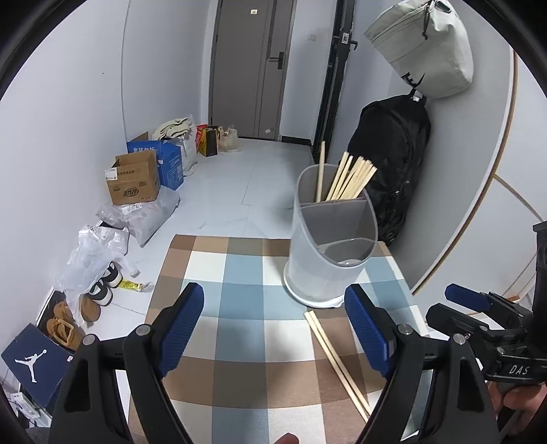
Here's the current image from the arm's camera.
> depth check: the surface at x=276, y=89 vs the surface at x=301, y=410, which is farther
The surface at x=276, y=89
> depth check: the surface at x=94, y=200 vs the surface at x=217, y=295, which is farther
The surface at x=94, y=200
> depth check: the surface at x=316, y=190 vs the surface at x=229, y=224, which is farther
The surface at x=229, y=224
> Can you measure the surface at x=202, y=116 to the surface at x=276, y=89?
About 916 mm
> Now find how far the surface at x=316, y=190 is from the surface at x=301, y=410.
About 283 mm
> Distance between the surface at x=217, y=295 and the surface at x=229, y=224 please
About 815 mm
> I want to know how far the surface at x=202, y=116 is from the camera.
About 2124 mm
